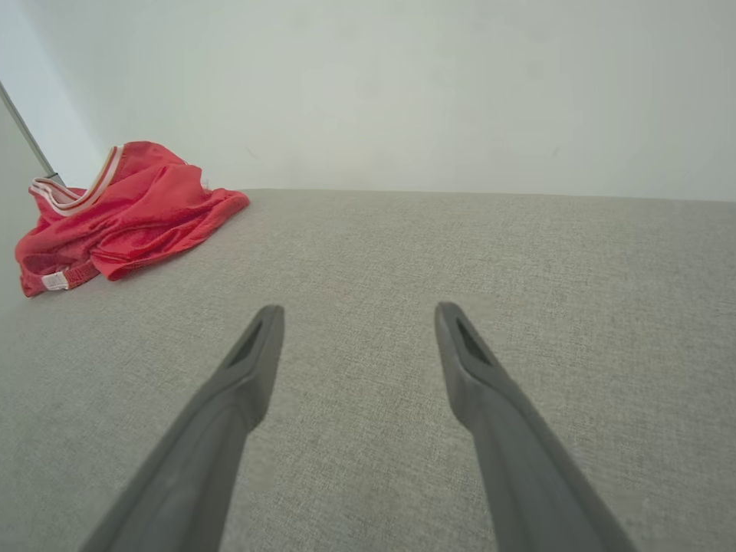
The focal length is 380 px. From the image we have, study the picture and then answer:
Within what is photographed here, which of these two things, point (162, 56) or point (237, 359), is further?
point (162, 56)

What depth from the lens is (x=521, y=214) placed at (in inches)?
13.57

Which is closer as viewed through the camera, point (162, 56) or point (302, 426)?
point (302, 426)

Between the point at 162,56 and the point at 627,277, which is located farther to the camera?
the point at 162,56

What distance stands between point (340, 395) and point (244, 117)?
689 mm

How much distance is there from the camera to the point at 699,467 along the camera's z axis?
138 millimetres

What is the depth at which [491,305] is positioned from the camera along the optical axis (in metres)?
0.237

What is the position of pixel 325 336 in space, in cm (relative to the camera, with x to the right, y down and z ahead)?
(-2.8, 4.0, 24.7)

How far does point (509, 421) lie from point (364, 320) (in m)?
0.185

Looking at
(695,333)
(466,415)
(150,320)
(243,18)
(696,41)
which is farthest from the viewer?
(243,18)

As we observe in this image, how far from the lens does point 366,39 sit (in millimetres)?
567

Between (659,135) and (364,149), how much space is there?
0.417 m

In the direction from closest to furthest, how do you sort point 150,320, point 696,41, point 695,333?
point 695,333, point 150,320, point 696,41

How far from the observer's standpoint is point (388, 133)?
623 mm

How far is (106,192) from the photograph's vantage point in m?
0.420

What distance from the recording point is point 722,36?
38.5 cm

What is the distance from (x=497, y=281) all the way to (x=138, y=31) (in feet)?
2.887

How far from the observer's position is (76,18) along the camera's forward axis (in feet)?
2.687

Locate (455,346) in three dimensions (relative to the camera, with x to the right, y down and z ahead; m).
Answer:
(0.021, 0.017, 0.090)

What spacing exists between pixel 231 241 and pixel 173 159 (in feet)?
0.541

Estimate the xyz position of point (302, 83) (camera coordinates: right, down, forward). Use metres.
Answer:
(-0.109, -0.321, 0.649)

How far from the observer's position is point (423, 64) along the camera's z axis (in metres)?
0.547

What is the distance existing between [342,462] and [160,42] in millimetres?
876
